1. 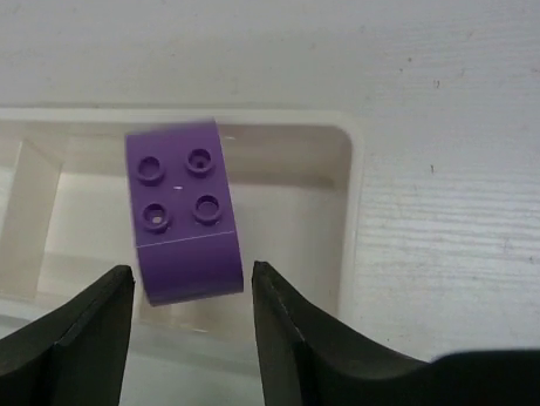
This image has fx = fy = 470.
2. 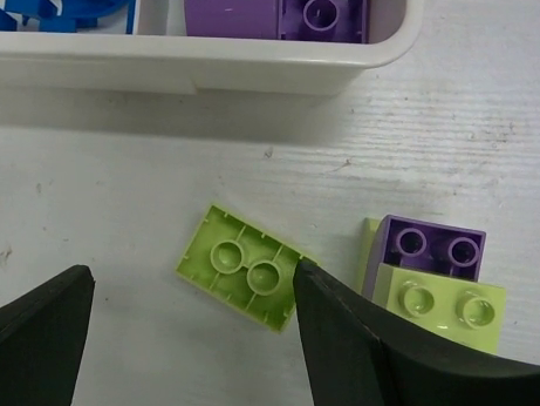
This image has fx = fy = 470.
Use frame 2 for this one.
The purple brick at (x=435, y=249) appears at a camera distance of 0.149 m.
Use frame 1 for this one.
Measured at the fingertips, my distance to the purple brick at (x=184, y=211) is 0.020 m.
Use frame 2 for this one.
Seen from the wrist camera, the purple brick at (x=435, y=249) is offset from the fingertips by 0.079 m to the right.
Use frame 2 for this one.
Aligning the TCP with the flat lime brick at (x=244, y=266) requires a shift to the right.
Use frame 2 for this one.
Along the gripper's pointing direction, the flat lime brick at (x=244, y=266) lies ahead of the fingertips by 0.018 m.
